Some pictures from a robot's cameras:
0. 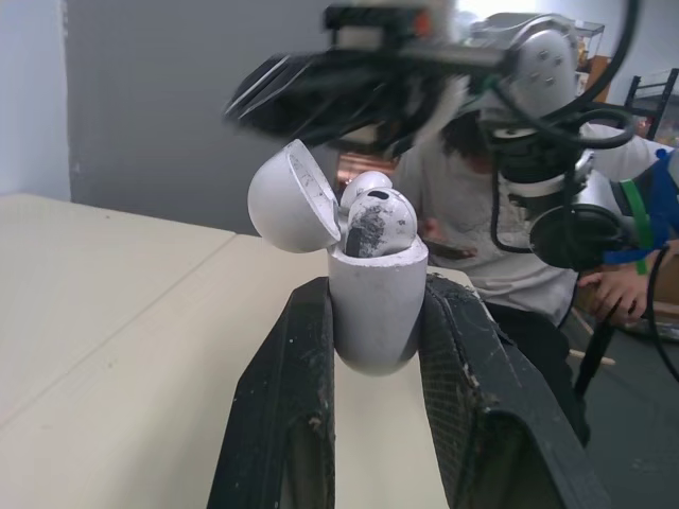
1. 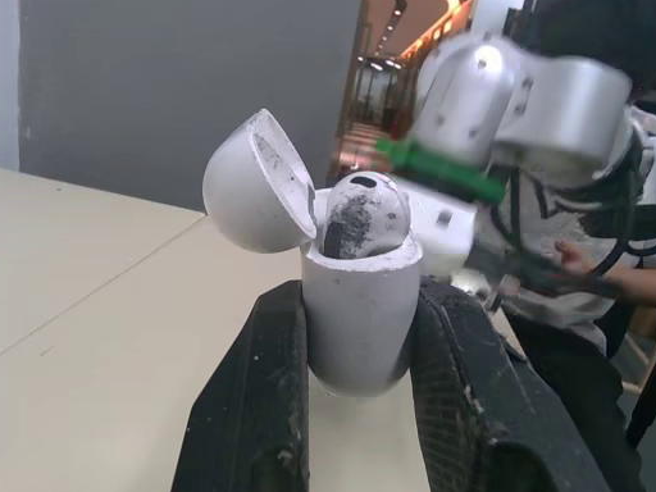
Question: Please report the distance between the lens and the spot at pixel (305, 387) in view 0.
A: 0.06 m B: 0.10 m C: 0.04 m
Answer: A: 0.06 m

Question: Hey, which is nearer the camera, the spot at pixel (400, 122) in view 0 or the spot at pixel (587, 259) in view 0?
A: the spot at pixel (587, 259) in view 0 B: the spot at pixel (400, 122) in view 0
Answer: B: the spot at pixel (400, 122) in view 0

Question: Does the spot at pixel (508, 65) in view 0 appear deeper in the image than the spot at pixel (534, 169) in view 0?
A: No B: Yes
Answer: A: No

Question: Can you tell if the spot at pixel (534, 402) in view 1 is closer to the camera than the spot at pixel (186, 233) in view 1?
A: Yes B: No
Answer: A: Yes

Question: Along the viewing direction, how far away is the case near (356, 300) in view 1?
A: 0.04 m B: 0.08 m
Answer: B: 0.08 m

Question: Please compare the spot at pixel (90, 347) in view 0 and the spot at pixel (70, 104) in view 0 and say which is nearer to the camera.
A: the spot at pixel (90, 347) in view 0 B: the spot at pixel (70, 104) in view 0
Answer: A: the spot at pixel (90, 347) in view 0

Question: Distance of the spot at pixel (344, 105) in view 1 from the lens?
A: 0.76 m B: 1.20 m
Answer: A: 0.76 m

